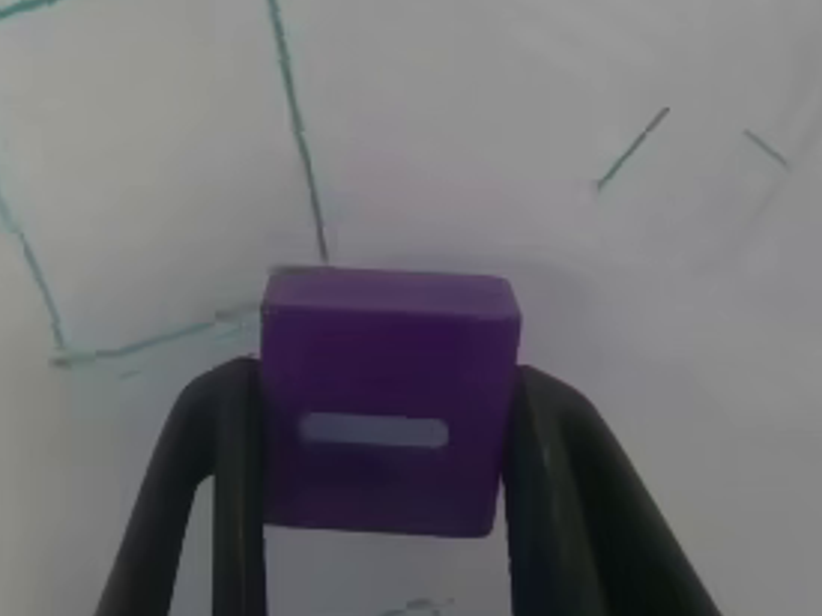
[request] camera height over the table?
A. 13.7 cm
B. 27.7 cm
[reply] A
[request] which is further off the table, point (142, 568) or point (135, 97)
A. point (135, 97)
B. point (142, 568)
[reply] B
